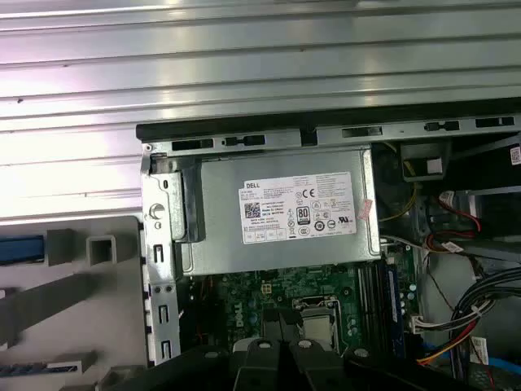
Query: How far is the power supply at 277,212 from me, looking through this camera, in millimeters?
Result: Approximately 219 mm
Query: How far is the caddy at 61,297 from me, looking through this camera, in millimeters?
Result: Approximately 315 mm
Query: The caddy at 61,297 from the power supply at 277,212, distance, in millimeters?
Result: Approximately 245 mm
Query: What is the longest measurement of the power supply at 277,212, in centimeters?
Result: Approximately 11.5 cm
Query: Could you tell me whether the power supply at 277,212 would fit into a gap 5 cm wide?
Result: No
